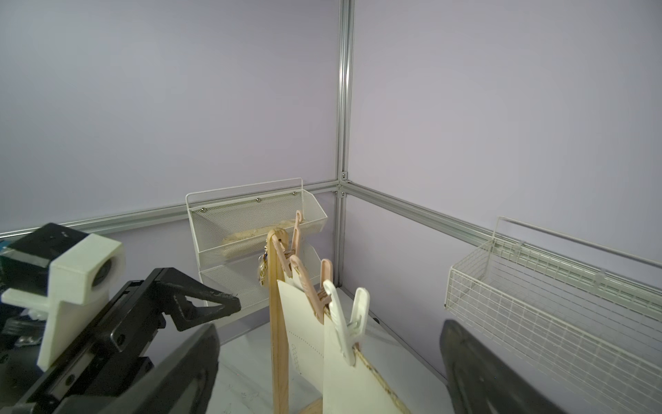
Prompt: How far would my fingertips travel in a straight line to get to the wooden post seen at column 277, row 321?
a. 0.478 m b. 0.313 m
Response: b. 0.313 m

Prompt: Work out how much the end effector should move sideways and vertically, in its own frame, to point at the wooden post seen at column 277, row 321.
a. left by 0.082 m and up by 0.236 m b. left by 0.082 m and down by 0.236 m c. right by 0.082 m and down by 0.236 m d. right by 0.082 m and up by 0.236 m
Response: b. left by 0.082 m and down by 0.236 m

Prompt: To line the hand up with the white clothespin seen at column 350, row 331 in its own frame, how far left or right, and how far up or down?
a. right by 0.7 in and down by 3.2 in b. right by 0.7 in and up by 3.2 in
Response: a. right by 0.7 in and down by 3.2 in

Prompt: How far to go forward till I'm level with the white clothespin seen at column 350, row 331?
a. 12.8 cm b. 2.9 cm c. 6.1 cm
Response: c. 6.1 cm

